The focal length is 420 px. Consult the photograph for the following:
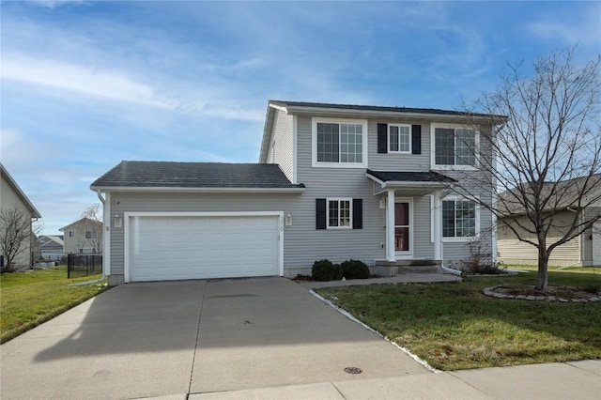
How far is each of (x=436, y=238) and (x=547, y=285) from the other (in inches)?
167

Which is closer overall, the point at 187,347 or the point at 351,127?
the point at 187,347

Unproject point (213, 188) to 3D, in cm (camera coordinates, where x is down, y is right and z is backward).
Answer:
(-37, -276, -1345)

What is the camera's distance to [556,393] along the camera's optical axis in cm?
428

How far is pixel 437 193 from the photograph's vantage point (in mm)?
14445

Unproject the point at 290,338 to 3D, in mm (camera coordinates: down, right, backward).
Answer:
(2101, -150, -6422)

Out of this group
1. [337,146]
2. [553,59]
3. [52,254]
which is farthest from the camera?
[52,254]

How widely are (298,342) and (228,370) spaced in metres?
1.46

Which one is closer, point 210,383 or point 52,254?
point 210,383

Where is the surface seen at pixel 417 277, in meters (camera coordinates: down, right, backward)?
(2.43, 3.67, -13.28)

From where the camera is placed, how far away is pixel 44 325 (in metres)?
7.60

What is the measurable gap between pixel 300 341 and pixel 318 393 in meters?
2.00

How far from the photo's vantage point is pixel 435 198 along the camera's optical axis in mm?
14406

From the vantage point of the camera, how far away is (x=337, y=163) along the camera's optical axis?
1482 cm

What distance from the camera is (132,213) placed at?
13211 mm

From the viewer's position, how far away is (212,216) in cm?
1383

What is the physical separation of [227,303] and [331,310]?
7.89 ft

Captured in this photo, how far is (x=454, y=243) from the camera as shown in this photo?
51.0 feet

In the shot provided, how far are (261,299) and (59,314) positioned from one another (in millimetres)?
4180

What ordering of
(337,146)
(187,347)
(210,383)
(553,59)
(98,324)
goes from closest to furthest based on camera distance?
(210,383) < (187,347) < (98,324) < (553,59) < (337,146)

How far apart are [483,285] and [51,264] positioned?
34661mm

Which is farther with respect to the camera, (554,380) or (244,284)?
(244,284)

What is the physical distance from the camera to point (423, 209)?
600 inches
